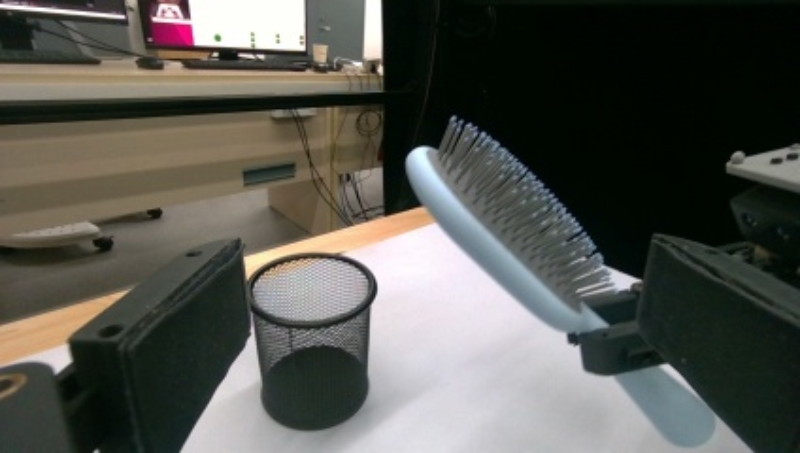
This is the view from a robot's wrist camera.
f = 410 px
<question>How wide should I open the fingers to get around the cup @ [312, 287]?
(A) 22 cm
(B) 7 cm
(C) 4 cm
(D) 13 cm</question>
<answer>B</answer>
